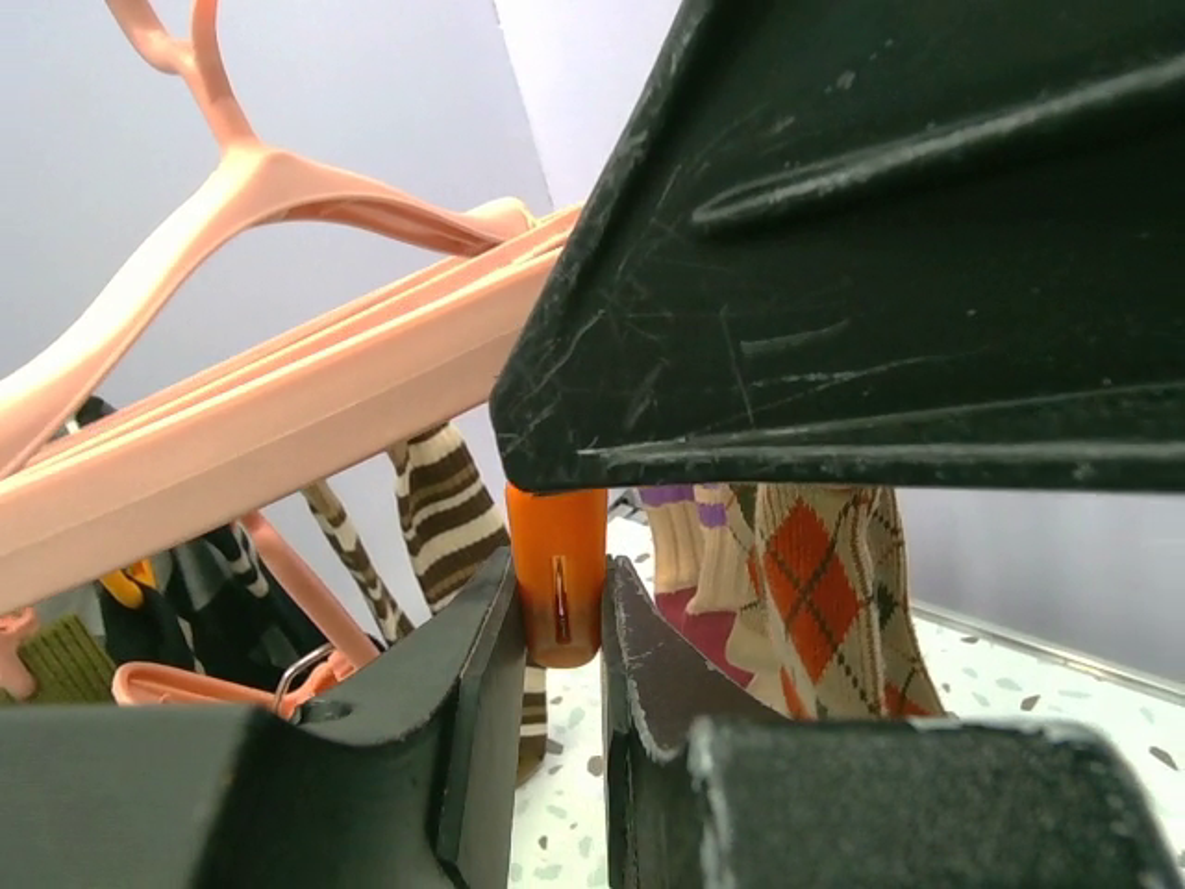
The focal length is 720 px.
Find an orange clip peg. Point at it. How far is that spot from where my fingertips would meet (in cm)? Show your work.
Where the fingertips would meet: pixel (564, 569), depth ≈ 14.8 cm
Orange clip peg: pixel (558, 528), depth ≈ 11.1 cm
Forward = object depth - fingertip depth = 11.1 - 14.8 = -3.7 cm
Right of the fingertips ≈ 0.1 cm
Down from the fingertips ≈ -1.2 cm
Distance = sqrt(forward^2 + right^2 + down^2) = sqrt((-3.7)^2 + 0.1^2 + (-1.2)^2) = 3.9 cm
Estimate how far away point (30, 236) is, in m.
0.48
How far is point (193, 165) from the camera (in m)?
0.53
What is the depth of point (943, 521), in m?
0.59
